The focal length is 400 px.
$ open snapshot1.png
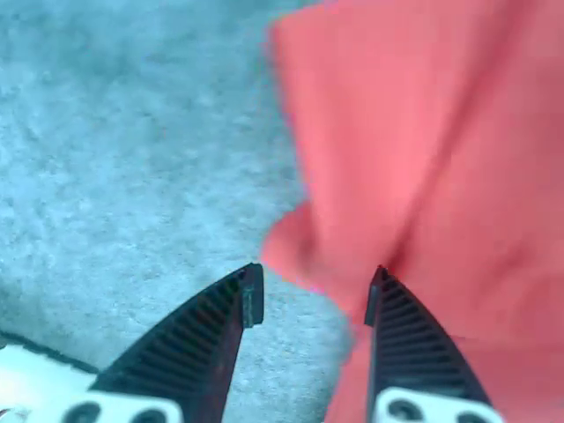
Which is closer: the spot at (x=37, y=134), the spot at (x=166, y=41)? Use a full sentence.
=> Looking at the spot at (x=37, y=134) and the spot at (x=166, y=41), what sits nearer the lens is the spot at (x=166, y=41).
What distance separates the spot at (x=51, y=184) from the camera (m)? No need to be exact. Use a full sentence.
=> From the look of it, the spot at (x=51, y=184) is 0.17 metres from the camera.
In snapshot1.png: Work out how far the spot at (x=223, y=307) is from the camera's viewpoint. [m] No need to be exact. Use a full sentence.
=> The spot at (x=223, y=307) lies at roughly 0.11 metres from the camera.
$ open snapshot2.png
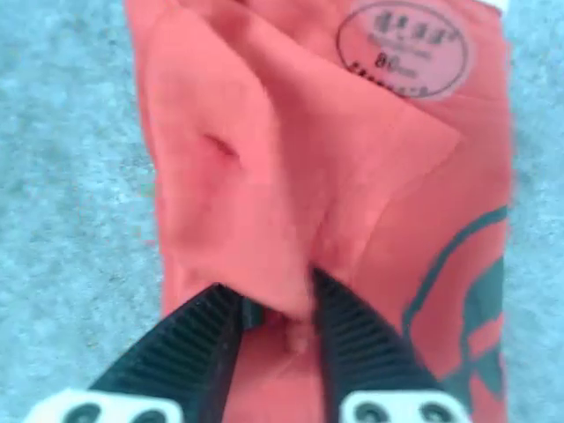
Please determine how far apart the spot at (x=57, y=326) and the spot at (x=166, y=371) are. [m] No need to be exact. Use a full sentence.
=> The real-world distance between the spot at (x=57, y=326) and the spot at (x=166, y=371) is approximately 0.08 metres.
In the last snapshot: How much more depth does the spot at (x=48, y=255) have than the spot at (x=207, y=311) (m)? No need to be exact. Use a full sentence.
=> Seen from the camera, the spot at (x=48, y=255) lies further off than the spot at (x=207, y=311) by about 0.03 metres.
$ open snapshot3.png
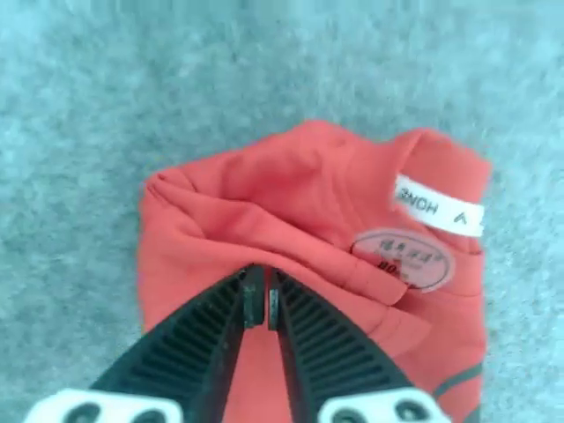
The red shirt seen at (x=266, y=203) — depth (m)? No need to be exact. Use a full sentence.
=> Seen from the camera, the red shirt seen at (x=266, y=203) lies at a depth of 0.13 metres.
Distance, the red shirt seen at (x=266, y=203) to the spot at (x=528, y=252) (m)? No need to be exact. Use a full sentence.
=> The straight-line distance between the red shirt seen at (x=266, y=203) and the spot at (x=528, y=252) is 0.11 metres.
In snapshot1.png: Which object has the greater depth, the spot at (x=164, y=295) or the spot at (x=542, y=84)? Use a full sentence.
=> Out of the spot at (x=164, y=295) and the spot at (x=542, y=84), the one further from the camera is the spot at (x=164, y=295).
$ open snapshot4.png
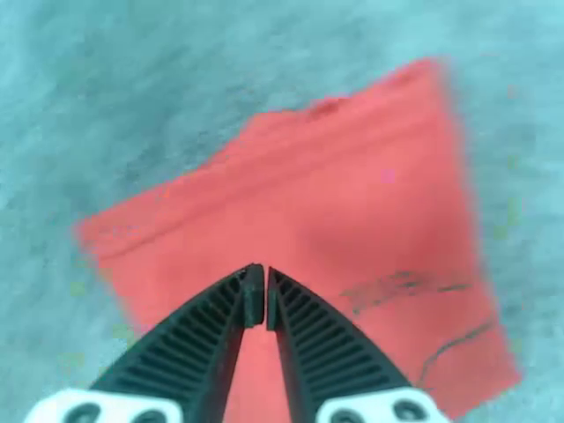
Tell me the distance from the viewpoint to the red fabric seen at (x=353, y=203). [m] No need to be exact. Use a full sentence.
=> The depth of the red fabric seen at (x=353, y=203) is 0.17 metres.
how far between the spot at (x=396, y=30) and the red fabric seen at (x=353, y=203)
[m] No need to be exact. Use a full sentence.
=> Going straight from the spot at (x=396, y=30) to the red fabric seen at (x=353, y=203) covers 0.07 metres.
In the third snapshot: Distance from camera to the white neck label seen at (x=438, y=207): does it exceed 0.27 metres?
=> No
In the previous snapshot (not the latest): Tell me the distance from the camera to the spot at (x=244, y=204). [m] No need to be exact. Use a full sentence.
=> Measured from the camera, the spot at (x=244, y=204) is 0.13 metres away.
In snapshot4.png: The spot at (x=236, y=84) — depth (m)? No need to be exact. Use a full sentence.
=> From the look of it, the spot at (x=236, y=84) is 0.16 metres from the camera.
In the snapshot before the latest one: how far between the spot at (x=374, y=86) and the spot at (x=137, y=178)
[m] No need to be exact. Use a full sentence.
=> The segment joining the spot at (x=374, y=86) and the spot at (x=137, y=178) has a length of 0.08 metres.
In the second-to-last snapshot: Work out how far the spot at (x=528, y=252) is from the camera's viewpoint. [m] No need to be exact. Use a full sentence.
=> Seen from the camera, the spot at (x=528, y=252) lies at a depth of 0.16 metres.
